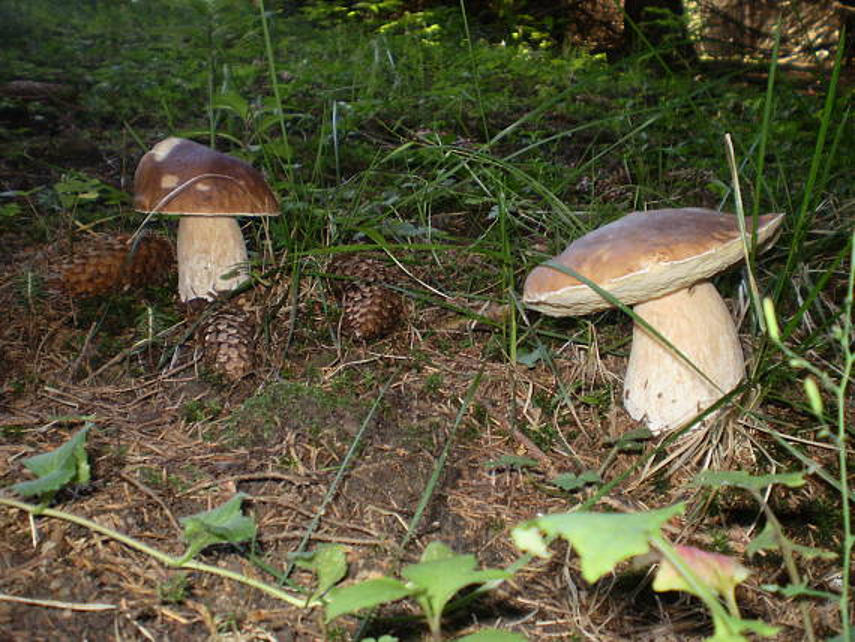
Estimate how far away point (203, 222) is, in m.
0.655
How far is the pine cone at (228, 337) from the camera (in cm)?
62.6
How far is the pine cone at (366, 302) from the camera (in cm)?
65.7
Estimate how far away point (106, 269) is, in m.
0.692
